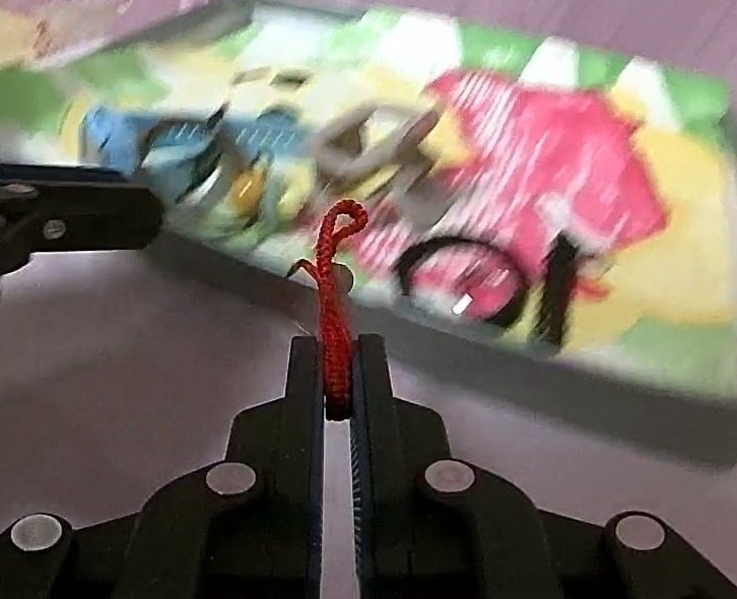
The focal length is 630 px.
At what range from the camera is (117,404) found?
18.3cm

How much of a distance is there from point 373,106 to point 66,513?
215 millimetres

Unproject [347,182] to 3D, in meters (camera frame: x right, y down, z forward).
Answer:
(-0.009, -0.049, 0.260)

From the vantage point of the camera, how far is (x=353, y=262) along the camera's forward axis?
0.24m

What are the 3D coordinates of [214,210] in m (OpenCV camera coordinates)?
(-0.063, -0.036, 0.250)

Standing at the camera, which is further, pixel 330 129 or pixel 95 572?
pixel 330 129

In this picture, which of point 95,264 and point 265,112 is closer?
point 95,264

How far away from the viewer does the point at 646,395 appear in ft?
0.55

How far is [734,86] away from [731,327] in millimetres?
831

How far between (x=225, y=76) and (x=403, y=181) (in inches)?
6.79

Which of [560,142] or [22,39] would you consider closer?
[560,142]

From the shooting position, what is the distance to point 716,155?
0.31 metres

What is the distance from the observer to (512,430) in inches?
7.51

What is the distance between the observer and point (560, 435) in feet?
0.62

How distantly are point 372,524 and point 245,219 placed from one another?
0.19m

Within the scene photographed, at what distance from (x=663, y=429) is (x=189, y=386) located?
0.15m

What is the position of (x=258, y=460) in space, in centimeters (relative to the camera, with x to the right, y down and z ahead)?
(-1.5, 2.3, 8.7)

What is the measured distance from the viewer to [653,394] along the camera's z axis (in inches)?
6.54

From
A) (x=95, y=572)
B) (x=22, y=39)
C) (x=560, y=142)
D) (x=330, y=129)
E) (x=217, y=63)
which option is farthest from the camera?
(x=22, y=39)

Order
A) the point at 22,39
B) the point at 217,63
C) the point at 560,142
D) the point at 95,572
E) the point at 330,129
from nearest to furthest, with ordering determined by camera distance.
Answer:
1. the point at 95,572
2. the point at 330,129
3. the point at 560,142
4. the point at 217,63
5. the point at 22,39

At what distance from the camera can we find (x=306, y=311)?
205 millimetres

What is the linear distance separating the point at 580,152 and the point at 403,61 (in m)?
0.13

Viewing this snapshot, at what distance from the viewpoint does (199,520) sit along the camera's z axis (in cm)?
7.0
